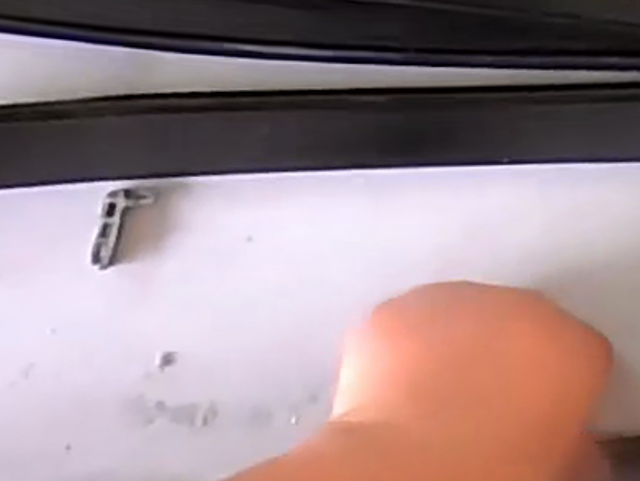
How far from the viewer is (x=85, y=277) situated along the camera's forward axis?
0.402 meters

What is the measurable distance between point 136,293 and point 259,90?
87 mm

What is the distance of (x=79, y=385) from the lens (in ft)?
1.343

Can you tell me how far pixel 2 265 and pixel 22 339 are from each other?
0.091 feet

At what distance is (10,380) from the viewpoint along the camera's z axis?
40.9 centimetres

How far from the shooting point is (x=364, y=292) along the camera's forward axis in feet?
1.299

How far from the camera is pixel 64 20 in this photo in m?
0.387

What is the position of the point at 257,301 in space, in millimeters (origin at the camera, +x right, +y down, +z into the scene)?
(-22, 22, 402)

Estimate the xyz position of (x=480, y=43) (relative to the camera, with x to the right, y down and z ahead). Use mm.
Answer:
(60, -74, 387)

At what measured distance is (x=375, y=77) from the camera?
0.395 meters

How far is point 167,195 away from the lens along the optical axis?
398 millimetres

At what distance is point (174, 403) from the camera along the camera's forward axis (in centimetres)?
41.0

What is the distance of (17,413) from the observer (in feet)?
1.348

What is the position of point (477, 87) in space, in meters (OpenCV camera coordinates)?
(0.060, -0.058, 0.394)
